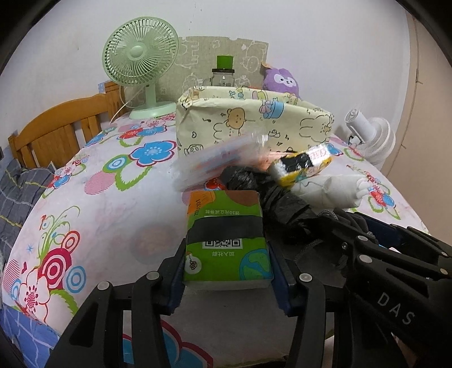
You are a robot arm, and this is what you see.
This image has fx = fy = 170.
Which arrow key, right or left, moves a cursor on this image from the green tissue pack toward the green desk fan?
left
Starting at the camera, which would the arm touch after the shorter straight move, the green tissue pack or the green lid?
the green tissue pack
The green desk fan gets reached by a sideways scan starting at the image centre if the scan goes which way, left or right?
left
